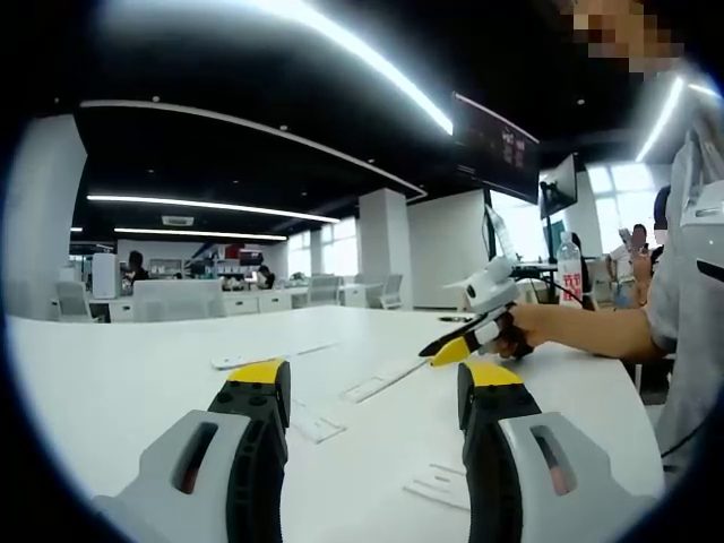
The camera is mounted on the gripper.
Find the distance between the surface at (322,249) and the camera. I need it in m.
5.99 m

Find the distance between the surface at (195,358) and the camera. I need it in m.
0.37 m

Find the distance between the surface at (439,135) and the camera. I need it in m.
2.99 m

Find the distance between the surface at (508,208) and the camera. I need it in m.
4.04 m

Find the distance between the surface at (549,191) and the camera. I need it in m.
1.44 m

